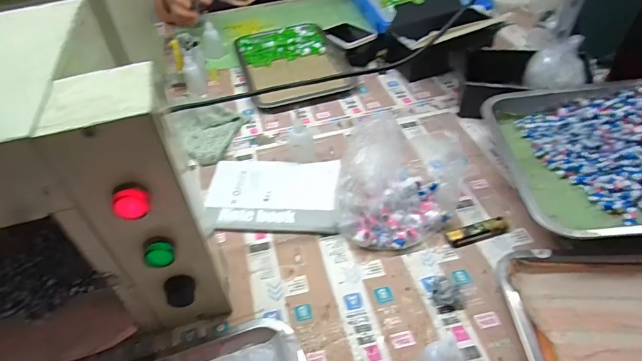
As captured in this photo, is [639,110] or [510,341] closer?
[510,341]

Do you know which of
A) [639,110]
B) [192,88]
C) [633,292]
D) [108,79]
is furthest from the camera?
[192,88]

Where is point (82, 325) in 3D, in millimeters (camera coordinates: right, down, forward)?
(-276, 167, 439)

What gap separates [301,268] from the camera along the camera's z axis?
499mm

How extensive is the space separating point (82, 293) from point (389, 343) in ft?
1.192

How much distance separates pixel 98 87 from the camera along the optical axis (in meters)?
0.296

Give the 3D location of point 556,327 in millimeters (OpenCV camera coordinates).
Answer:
(243, 154, 436)

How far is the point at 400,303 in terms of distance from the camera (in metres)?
0.465

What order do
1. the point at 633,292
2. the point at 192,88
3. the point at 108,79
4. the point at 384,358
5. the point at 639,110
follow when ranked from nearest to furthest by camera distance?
the point at 108,79 < the point at 384,358 < the point at 633,292 < the point at 639,110 < the point at 192,88

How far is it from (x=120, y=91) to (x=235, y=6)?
0.897 m

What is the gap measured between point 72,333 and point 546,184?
62.2 cm

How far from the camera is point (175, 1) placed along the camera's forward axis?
0.801m

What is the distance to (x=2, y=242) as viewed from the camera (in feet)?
1.617

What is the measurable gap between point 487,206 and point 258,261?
0.318m

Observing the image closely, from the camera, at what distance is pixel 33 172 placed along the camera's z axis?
27.2 centimetres

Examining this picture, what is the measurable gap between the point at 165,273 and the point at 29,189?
14.8 cm

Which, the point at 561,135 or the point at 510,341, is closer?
the point at 510,341

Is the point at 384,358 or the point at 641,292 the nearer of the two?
the point at 384,358

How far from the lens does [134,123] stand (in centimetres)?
27.0

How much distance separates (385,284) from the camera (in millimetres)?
481

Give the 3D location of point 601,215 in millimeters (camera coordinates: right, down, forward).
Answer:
(338, 43, 515)

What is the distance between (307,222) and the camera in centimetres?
54.1

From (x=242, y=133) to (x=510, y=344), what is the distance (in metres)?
0.498
